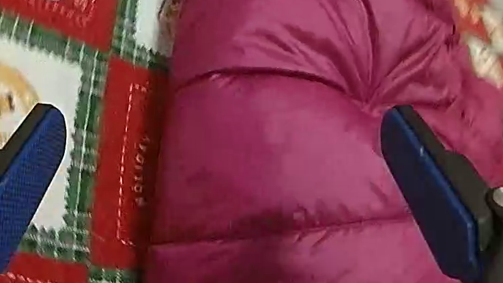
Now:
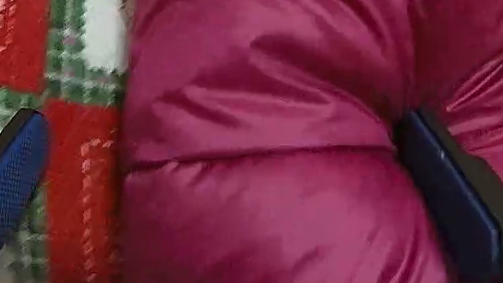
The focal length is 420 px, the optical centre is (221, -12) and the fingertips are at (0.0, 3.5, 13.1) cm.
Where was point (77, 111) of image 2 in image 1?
[128, 67]
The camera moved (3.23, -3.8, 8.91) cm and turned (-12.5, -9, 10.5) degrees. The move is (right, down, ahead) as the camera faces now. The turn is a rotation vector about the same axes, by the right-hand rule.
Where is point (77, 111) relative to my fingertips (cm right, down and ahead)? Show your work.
Same point in image 1: (128, 67)
Lens distortion: significant, but it mostly cancels in the depth
Without the rotation = (128, 67) rotated by (12.5, 9, -10.5) degrees = (203, -17)
Parallax in y = -17 - 111 = -128 px
Pixels from centre = -17 - (-12) = -5 px
Depth = (focal length × move down - pixels from centre × move ahead) / parallax = (420 × (-3.8) - (-5) × 8.91) / (-128) = (-1596 - (-44.55)) / (-128) = -1551.45 / (-128) = 12.1 cm
Right of the camera ≈ -4.5 cm
Down from the camera ≈ 3.8 cm
From the fingertips = (right, down, depth) - fingertips = (-4.5, 3.8, 12.1) - (0.0, 3.5, 13.1) = (-4.5, 0.3, -1.0) cm
Would the fingertips close on that exact spot? maybe
